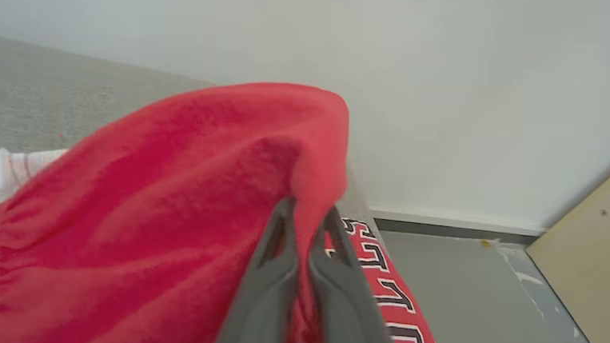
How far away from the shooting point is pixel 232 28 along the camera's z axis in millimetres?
516

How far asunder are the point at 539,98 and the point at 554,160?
0.17 meters

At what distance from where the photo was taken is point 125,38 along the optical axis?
0.50m

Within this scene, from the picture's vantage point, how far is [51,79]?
302 mm

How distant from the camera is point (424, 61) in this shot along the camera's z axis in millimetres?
583

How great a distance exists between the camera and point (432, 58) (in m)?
0.58

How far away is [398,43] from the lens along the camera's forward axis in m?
0.56

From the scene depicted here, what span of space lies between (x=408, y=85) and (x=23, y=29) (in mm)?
505

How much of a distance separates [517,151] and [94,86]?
2.282 ft

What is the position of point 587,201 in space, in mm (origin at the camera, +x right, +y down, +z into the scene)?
(608, 64, 814)

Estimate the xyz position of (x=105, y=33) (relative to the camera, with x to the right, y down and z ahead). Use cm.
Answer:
(-24.1, -16.6, 49.4)

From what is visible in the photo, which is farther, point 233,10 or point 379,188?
point 379,188

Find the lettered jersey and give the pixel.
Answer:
(402, 337)

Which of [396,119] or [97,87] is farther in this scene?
[396,119]

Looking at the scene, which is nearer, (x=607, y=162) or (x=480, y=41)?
(x=480, y=41)

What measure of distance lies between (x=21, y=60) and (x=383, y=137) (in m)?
0.50

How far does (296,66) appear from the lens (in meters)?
0.56

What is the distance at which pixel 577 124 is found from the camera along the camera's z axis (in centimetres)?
70.4
